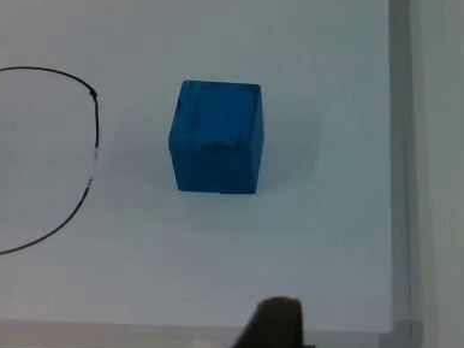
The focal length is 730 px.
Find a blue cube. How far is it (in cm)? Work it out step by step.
Position in the image: (216, 134)
Edge pixels: (213, 191), (219, 82)
Size in the image = √((219 − 213)² + (191 − 82)²) = 109 px
True size ≈ 6.8 cm
Distance = focal length × true size / size in the image = 730 × 6.8 / 109 = 45.5 cm
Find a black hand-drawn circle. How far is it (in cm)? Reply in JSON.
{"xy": [21, 68], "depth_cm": 53.6}
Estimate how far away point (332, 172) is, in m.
0.475
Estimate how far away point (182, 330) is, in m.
0.407
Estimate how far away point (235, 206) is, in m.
0.458
